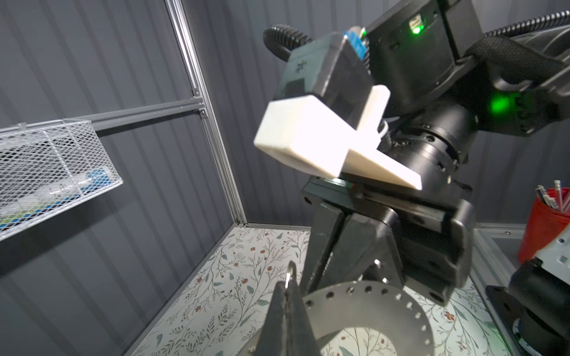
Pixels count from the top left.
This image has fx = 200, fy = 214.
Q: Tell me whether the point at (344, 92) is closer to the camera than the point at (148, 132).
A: Yep
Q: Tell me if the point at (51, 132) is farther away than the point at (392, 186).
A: Yep
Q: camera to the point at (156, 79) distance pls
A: 21.5 inches from the camera.
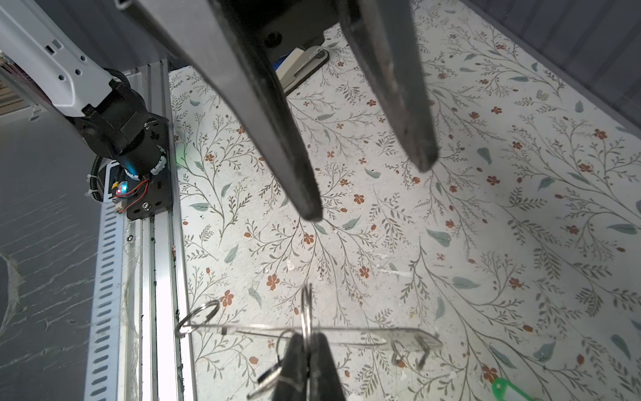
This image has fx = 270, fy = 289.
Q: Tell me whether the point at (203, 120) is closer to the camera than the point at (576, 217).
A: Nope
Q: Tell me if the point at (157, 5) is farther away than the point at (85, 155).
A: Nope
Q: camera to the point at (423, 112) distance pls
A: 2.5 inches from the camera.
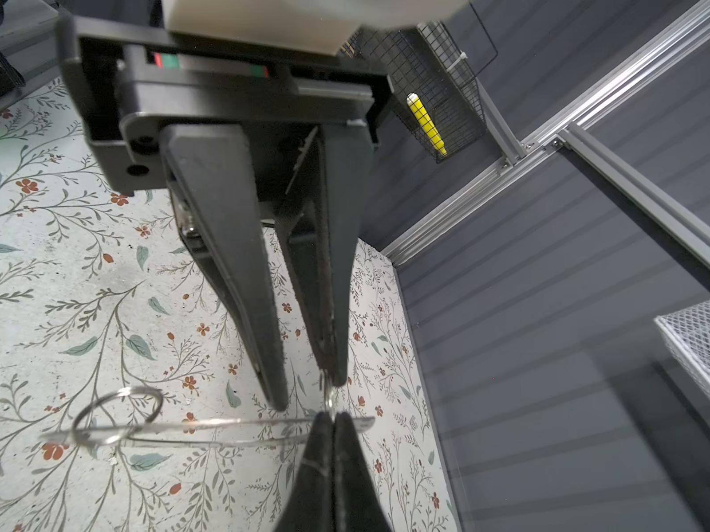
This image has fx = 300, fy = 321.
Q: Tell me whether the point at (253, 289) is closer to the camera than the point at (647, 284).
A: Yep
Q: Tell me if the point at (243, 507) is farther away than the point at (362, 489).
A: Yep
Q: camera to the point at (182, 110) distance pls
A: 2.9 inches from the camera.
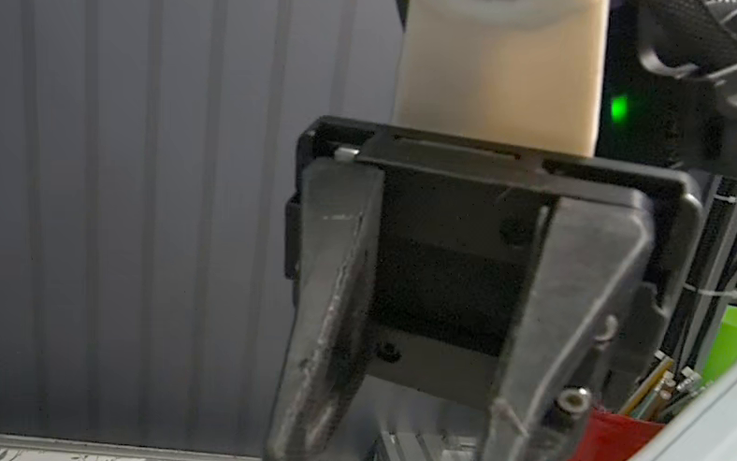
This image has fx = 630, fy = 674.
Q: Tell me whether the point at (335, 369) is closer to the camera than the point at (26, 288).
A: Yep
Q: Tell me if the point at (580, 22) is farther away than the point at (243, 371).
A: Nope
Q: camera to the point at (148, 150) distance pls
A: 22.7 inches from the camera.
